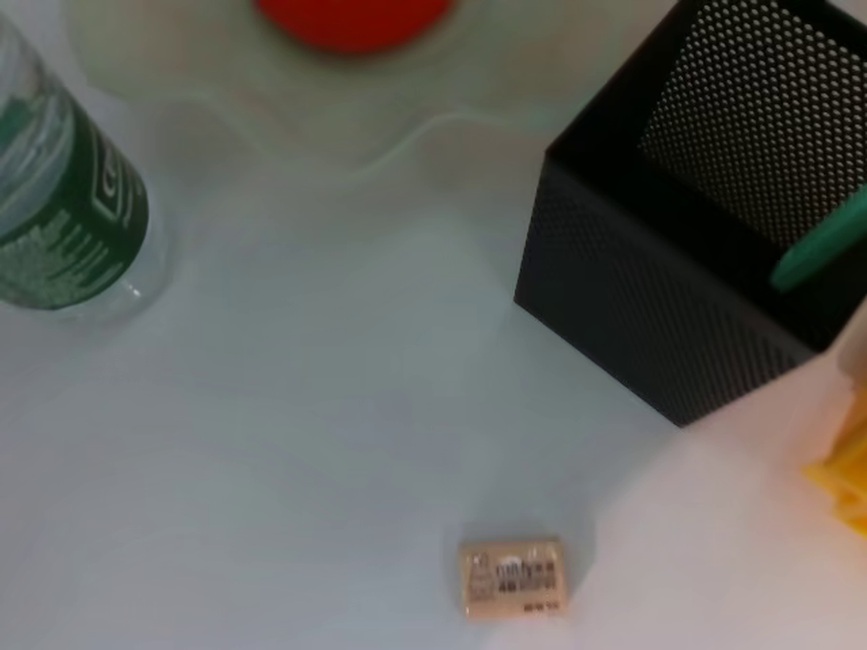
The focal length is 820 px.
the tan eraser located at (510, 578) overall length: 3.1 centimetres.
